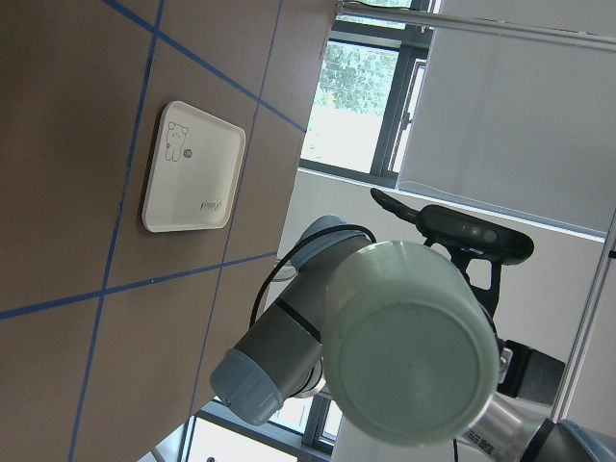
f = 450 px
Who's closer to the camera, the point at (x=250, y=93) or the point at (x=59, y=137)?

Going with the point at (x=59, y=137).

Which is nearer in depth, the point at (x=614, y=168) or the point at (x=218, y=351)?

The point at (x=218, y=351), I think.

